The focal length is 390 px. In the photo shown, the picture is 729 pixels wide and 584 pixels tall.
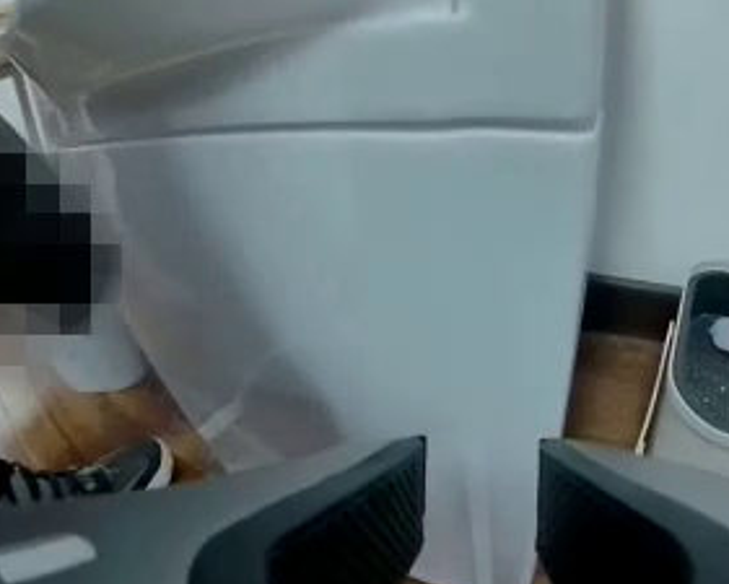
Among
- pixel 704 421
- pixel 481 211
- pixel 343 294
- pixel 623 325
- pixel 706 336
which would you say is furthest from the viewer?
pixel 623 325

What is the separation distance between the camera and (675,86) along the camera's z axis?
0.276 meters

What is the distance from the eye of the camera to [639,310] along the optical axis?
0.426m

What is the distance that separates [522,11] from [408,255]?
2.54 inches

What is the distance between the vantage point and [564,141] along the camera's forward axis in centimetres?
6.6

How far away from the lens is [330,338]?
0.473 feet

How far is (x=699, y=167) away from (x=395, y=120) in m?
0.418

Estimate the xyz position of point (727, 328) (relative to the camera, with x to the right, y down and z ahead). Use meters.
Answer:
(0.354, 0.047, 0.278)

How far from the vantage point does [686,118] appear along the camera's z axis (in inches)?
11.20

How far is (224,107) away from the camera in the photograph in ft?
0.351

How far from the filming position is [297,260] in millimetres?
129

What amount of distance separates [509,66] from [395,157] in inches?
1.32

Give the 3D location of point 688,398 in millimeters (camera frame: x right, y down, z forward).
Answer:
(206, 78, 195)

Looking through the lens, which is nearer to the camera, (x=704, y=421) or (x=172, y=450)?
(x=704, y=421)

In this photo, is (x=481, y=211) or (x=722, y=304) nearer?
(x=481, y=211)

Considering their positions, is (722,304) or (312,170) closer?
(312,170)

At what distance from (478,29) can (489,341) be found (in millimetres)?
80

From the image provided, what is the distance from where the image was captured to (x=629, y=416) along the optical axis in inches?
14.38

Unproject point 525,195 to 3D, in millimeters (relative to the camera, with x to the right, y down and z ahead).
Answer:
(34, -21, 77)

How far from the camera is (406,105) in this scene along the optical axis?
7.8 cm

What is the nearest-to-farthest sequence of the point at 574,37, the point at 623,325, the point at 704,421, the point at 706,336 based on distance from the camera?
the point at 574,37 → the point at 704,421 → the point at 706,336 → the point at 623,325

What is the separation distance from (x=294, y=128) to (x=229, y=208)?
4.7 centimetres

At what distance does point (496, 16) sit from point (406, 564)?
139mm
